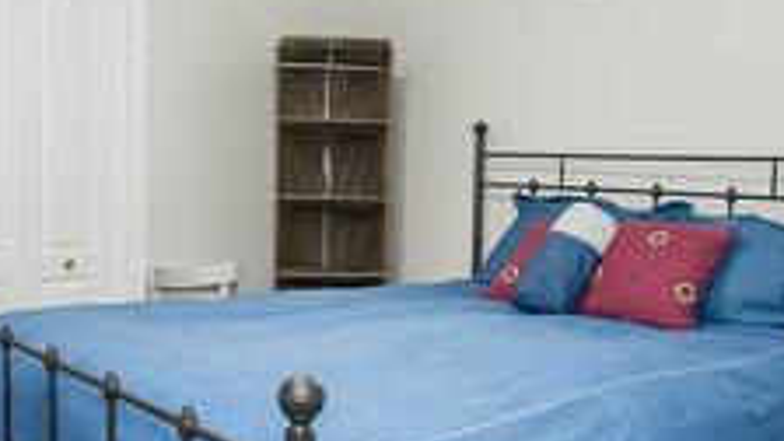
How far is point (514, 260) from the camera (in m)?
3.293
